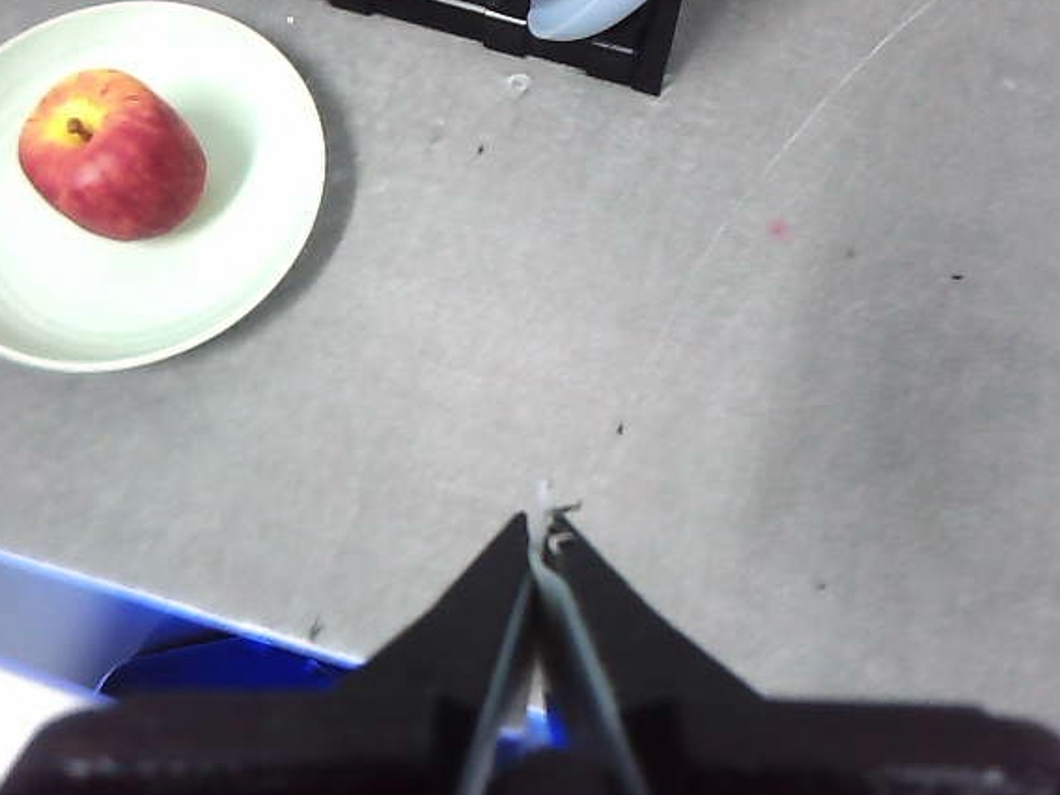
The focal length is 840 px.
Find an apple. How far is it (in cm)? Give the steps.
Position in the image: (109, 152)
Edges: (61, 211), (168, 105)
Apparent size = √((168 - 61)² + (211 - 105)²) = 151 px
Actual size ≈ 6.6 cm
Distance = focal length · actual size / apparent size = 840 · 6.6 / 151 = 36.7 cm
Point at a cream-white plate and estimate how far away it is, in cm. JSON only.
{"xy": [51, 295], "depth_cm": 40.9}
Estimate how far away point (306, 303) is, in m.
0.413
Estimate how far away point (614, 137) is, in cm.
44.5
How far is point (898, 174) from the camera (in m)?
0.440
